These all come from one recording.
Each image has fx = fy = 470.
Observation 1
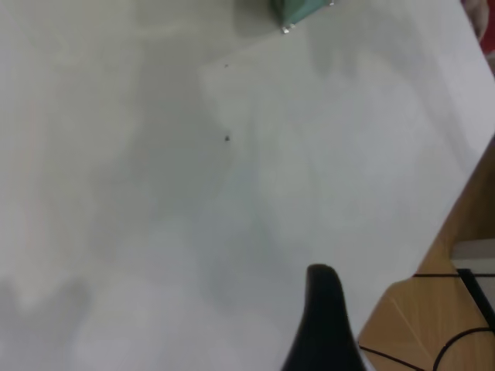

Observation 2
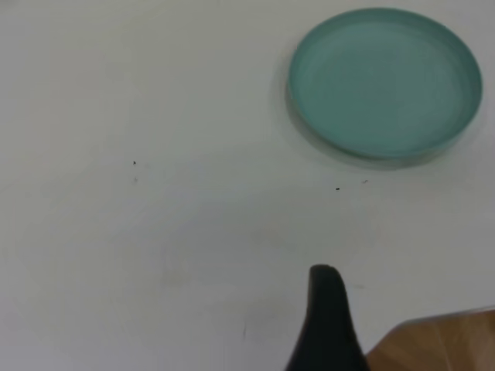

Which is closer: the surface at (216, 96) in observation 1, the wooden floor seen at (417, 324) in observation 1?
the surface at (216, 96) in observation 1
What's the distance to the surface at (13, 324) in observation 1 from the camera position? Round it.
0.29 meters
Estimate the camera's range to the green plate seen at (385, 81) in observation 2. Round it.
0.52 meters
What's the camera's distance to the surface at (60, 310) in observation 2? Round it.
0.43 meters
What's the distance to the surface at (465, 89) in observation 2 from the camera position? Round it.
0.51 meters
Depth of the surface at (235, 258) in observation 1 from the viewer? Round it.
0.40 meters
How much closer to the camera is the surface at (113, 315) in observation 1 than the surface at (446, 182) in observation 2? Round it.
0.14 meters
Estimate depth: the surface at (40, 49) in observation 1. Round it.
0.33 meters
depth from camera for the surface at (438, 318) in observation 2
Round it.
0.41 meters
